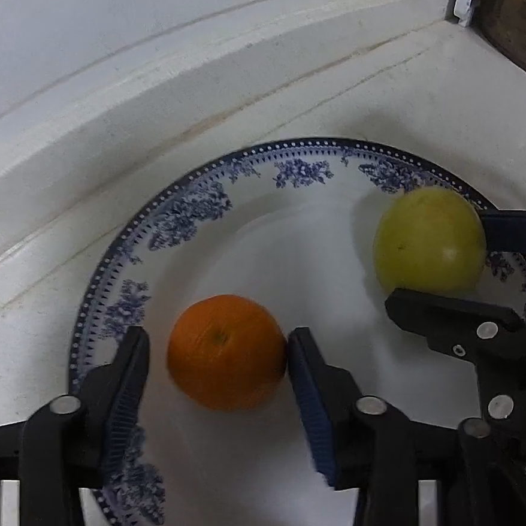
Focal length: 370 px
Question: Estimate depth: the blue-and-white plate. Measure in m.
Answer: approximately 0.103 m

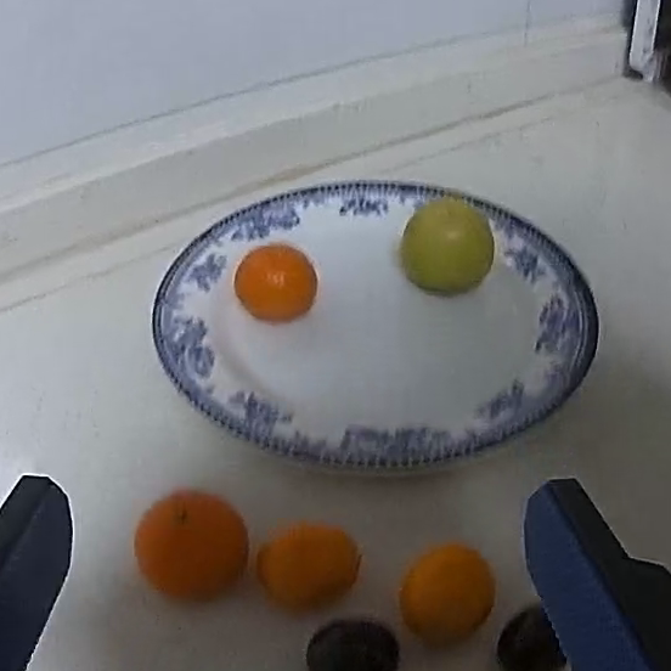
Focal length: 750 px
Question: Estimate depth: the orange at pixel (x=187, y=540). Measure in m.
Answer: approximately 0.239 m

